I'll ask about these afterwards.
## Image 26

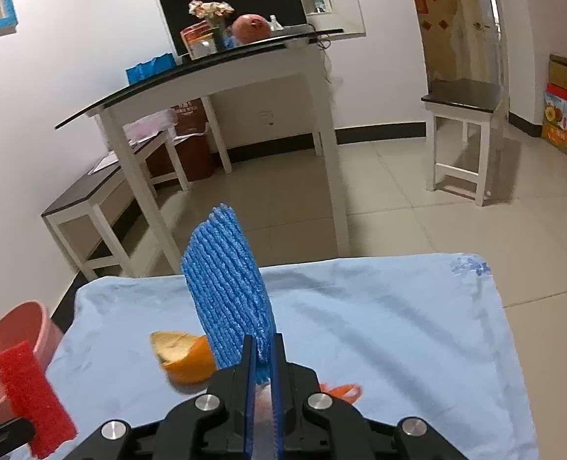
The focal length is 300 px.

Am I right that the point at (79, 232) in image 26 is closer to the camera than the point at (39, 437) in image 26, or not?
no
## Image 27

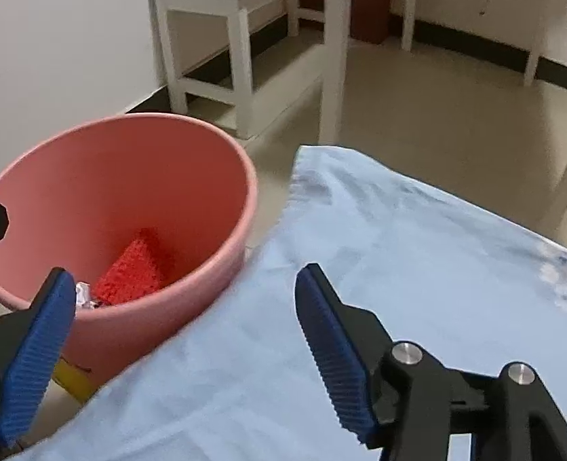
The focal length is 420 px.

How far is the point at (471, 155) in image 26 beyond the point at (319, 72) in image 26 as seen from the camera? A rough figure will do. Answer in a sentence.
Compared with the point at (319, 72) in image 26, the point at (471, 155) in image 26 is farther from the lens by 89 cm.
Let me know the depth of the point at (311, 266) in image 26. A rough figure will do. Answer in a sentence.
As far as I can tell, the point at (311, 266) in image 26 is 33 cm from the camera.
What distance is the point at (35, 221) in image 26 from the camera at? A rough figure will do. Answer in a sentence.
As far as I can tell, the point at (35, 221) in image 26 is 96 cm from the camera.
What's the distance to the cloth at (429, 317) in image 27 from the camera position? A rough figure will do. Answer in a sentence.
Seen from the camera, the cloth at (429, 317) in image 27 lies at a depth of 26 cm.
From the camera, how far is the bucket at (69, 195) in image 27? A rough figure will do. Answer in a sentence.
The camera sees the bucket at (69, 195) in image 27 at a depth of 36 cm.
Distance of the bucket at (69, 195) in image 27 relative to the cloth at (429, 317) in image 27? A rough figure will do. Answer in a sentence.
The distance from the cloth at (429, 317) in image 27 to the bucket at (69, 195) in image 27 is 33 cm.
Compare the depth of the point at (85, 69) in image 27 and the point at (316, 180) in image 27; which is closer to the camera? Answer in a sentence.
Of the point at (85, 69) in image 27 and the point at (316, 180) in image 27, the lower depth value goes to the point at (316, 180) in image 27.
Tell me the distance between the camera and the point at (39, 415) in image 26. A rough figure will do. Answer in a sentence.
The depth of the point at (39, 415) in image 26 is 13 cm.
